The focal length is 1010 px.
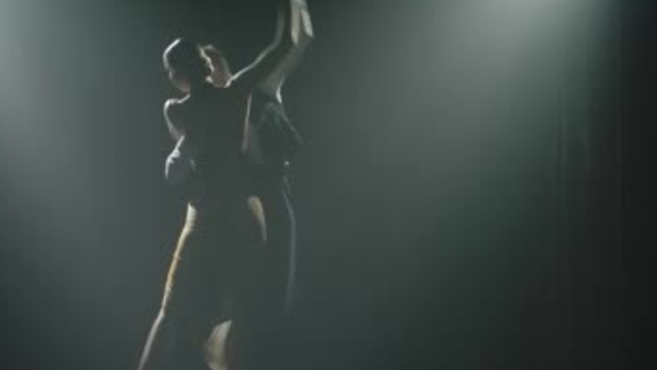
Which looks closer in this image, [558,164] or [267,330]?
[267,330]

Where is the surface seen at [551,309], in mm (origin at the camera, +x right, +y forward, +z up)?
(1249, 5823, -702)

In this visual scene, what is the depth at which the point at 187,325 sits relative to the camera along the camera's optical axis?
496 centimetres

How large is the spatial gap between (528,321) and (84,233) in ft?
8.50

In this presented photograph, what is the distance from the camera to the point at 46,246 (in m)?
5.73

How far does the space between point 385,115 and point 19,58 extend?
2.14m

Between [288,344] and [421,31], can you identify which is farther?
[421,31]

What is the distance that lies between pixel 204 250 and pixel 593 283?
7.06ft

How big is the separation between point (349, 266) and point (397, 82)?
43.2 inches

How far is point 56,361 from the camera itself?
18.7ft

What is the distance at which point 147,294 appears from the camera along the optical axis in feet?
18.9

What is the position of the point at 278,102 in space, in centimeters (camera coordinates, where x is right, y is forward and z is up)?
(-25, 511, 42)

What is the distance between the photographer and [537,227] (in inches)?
233

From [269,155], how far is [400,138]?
1201 mm

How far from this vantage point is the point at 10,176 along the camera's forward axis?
18.8 ft

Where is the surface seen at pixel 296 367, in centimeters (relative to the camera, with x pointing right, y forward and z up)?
(-18, 564, -101)

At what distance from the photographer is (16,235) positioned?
5.70 meters

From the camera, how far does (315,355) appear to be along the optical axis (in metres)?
5.86

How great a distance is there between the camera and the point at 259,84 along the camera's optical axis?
16.5 feet

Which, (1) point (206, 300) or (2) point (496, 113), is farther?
(2) point (496, 113)

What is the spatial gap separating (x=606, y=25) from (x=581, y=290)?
143 centimetres
